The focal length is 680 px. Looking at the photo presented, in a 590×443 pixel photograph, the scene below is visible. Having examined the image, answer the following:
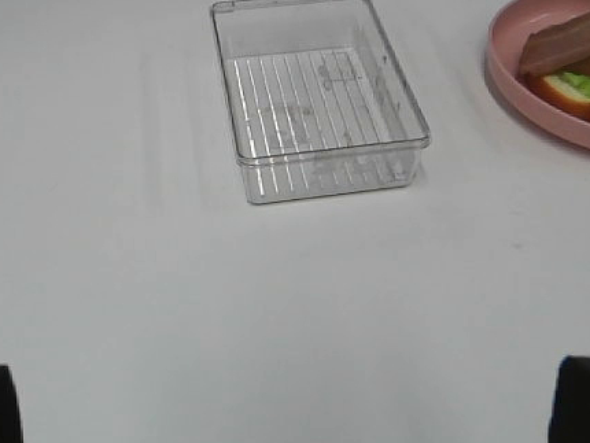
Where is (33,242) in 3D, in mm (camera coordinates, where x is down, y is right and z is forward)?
(14, -175, 452)

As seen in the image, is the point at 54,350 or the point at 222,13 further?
the point at 222,13

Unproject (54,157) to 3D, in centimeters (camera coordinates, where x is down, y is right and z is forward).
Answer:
(-4.8, -18.0, 50.6)

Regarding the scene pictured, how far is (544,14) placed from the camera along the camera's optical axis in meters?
0.62

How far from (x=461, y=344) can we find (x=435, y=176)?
0.14m

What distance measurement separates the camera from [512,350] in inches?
15.96

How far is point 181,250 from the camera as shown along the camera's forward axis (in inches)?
17.73

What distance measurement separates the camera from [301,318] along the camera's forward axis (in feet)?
1.37

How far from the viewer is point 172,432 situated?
366 mm

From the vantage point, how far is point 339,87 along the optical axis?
569mm

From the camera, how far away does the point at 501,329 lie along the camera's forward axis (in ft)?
1.36

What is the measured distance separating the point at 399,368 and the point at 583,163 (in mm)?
233

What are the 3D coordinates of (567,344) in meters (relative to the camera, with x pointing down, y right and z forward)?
(0.074, 0.163, 0.409)

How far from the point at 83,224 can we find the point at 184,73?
0.18 m

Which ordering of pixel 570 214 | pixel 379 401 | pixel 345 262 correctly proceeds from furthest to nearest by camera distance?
pixel 570 214, pixel 345 262, pixel 379 401

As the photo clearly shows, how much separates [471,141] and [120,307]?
29.1cm

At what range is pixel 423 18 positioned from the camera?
2.092 ft

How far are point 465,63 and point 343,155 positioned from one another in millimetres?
204

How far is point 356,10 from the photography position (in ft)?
1.89

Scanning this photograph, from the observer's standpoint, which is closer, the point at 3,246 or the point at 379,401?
the point at 379,401

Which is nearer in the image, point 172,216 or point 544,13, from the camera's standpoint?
point 172,216

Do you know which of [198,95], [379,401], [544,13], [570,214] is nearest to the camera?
[379,401]

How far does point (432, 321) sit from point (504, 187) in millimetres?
135
